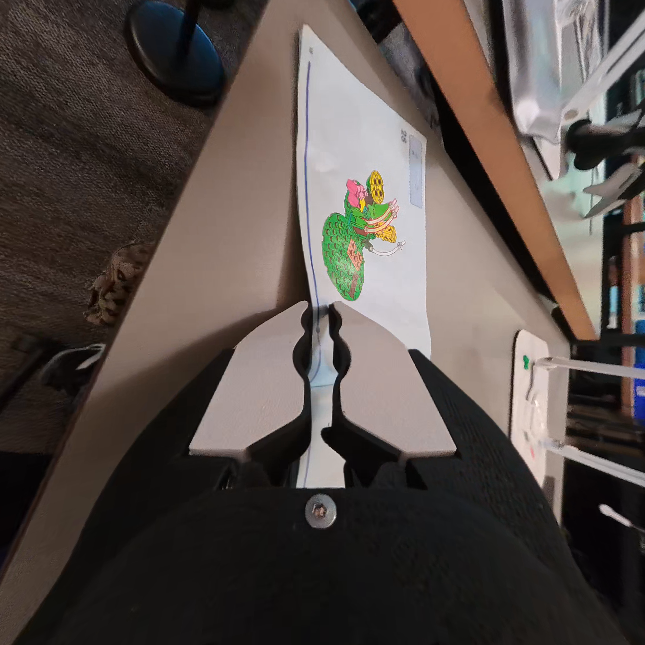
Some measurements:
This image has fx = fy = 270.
I'd like the distance from the camera to the point at column 141, row 423. I need it in cm.
=> The point at column 141, row 423 sits 10.1 cm from the camera.
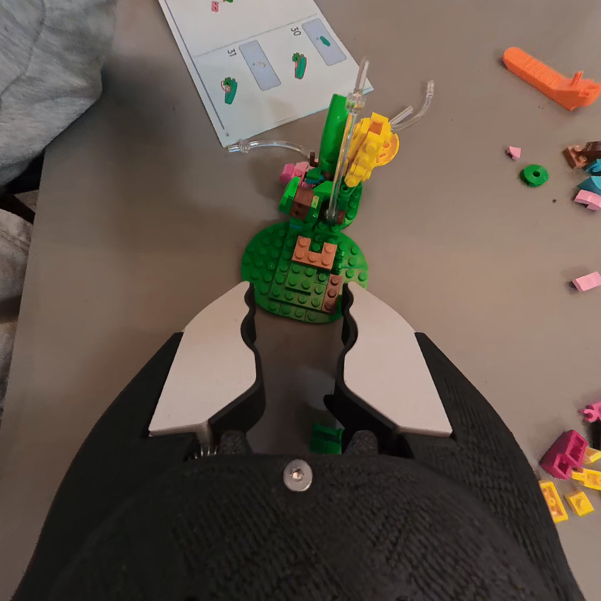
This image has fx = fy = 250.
I'd like the distance from the camera to the point at column 211, row 241. I need it in cm.
=> The point at column 211, row 241 sits 17.0 cm from the camera.
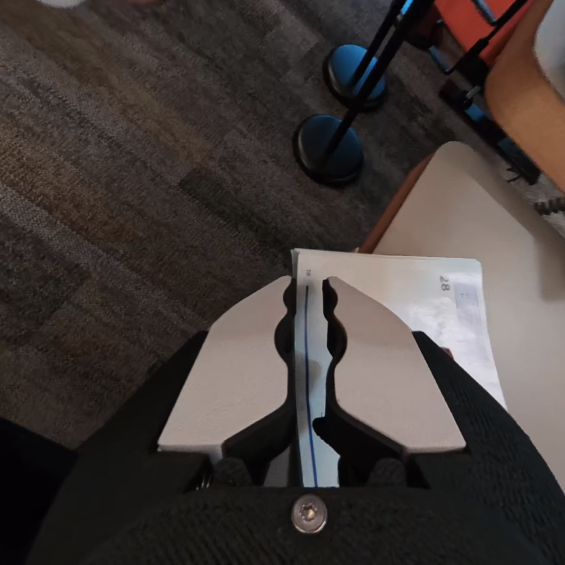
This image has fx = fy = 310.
I'd like the distance from the camera to the point at column 8, row 378. I need it in cm.
=> The point at column 8, row 378 sits 71.5 cm from the camera.
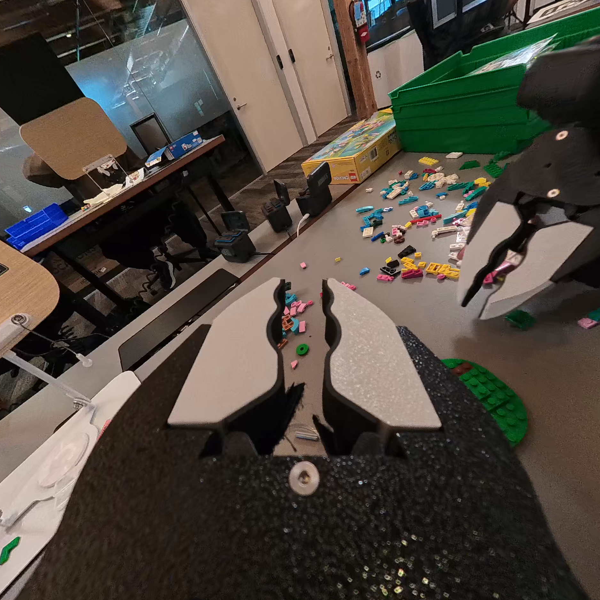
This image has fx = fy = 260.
I'd like the distance from the camera to the point at column 39, row 195. I need it in cm.
=> The point at column 39, row 195 sits 273.1 cm from the camera.
